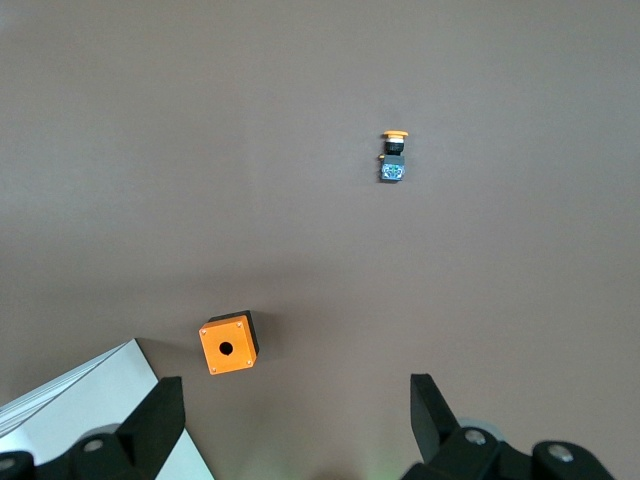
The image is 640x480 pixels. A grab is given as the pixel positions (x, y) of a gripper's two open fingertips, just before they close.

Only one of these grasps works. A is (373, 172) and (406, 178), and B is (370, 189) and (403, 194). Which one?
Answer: A

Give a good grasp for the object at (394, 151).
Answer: [[376, 154], [408, 158]]

